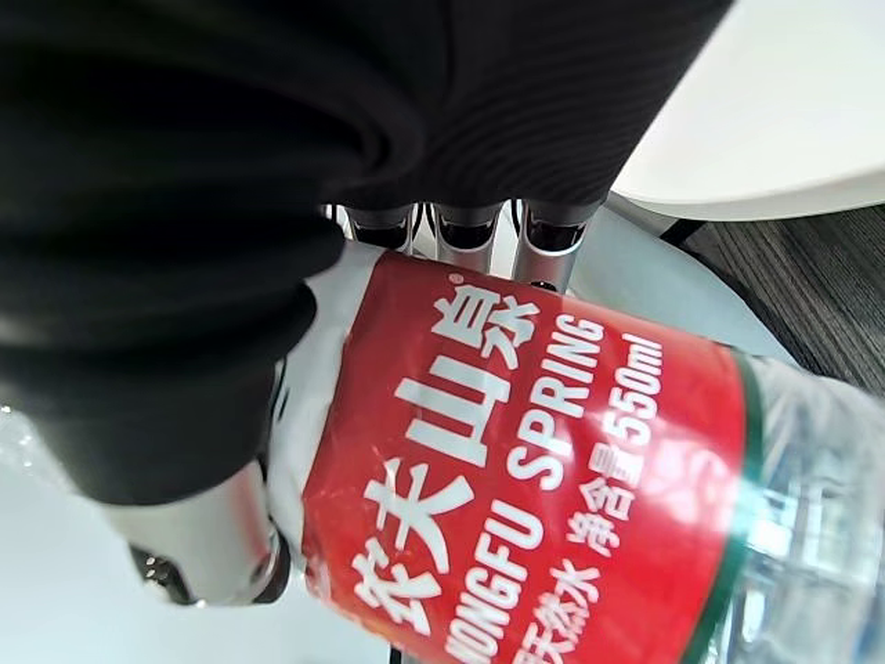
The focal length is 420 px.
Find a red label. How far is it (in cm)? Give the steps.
Position in the image: (520, 497)
Endpoints: (325, 432), (727, 542)
Apparent size = sqrt((727 - 325)^2 + (542 - 432)^2) = 417 px
Actual size: about 7.1 cm
Distance from the camera = focal length * actual size / apparent size = 420 * 7.1 / 417 = 7.2 cm
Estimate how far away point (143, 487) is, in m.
0.058
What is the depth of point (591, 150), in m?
0.068
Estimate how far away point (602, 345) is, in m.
0.079
